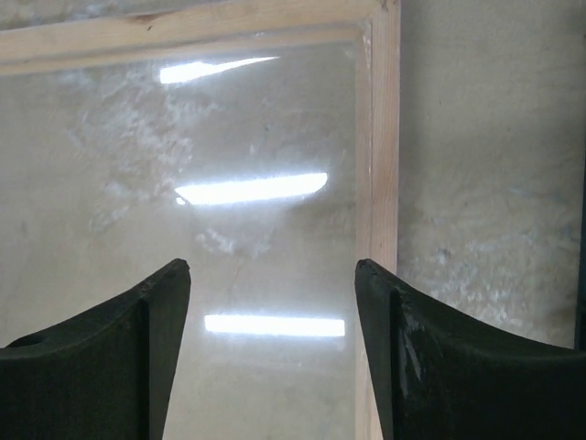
The distance of the surface at (71, 290) from the surface at (564, 71) is about 0.306m.
The depth of the surface at (186, 327) is 0.249m.
Comparing how far the surface at (290, 390) and the surface at (475, 85) are from the camera, the nearer is the surface at (475, 85).
The surface at (396, 49) appears at a camera distance of 0.180m.
From the lens, the surface at (71, 290) is about 0.261m away.
The estimated distance from the surface at (186, 327) to the surface at (302, 140) is 0.137m.
The distance between the camera and the surface at (302, 140) comes out to 0.213m.
